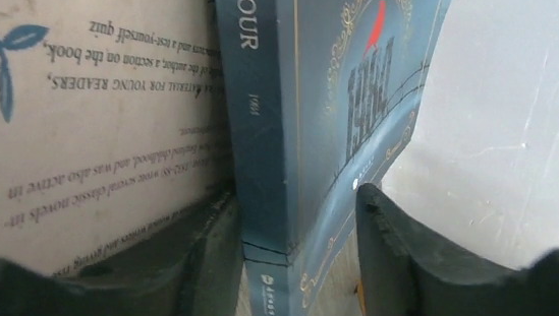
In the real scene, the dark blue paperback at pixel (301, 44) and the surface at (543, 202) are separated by 26.2 centimeters, point to point.
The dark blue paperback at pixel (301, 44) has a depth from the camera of 9.3 centimeters.
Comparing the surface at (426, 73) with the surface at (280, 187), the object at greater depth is the surface at (426, 73).
